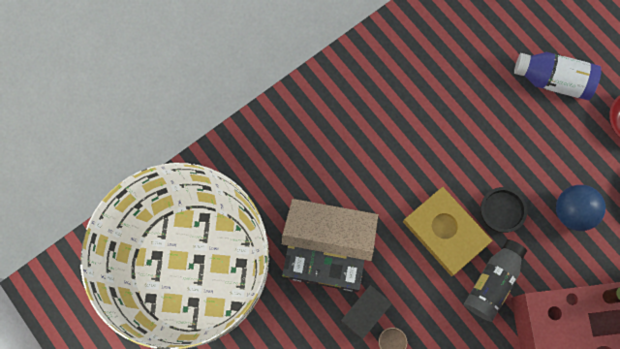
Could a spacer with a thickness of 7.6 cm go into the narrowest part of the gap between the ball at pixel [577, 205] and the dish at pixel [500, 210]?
No.
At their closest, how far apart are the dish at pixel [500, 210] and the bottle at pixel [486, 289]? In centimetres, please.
1.3 cm.
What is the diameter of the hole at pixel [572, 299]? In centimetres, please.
1.5 cm.
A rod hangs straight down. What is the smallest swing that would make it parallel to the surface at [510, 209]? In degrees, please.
90°.
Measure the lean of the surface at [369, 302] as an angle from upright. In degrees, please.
90°.
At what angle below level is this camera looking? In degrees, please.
76°.
